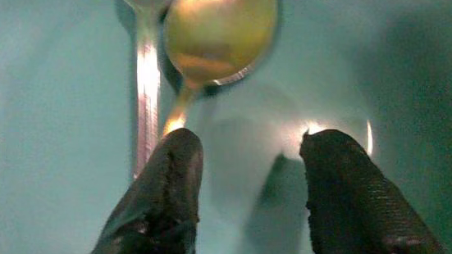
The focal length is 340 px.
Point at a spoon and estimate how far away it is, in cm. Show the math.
Pixel: (220, 21)
Edge pixels: (165, 42), (268, 45)
Size in the image = √((268 - 165)² + (45 - 42)²) = 103 px
Actual size ≈ 3.7 cm
Depth = focal length × actual size / size in the image = 340 × 3.7 / 103 = 12.2 cm
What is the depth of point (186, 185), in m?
0.076
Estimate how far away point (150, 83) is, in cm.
11.3
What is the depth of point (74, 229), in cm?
10.3
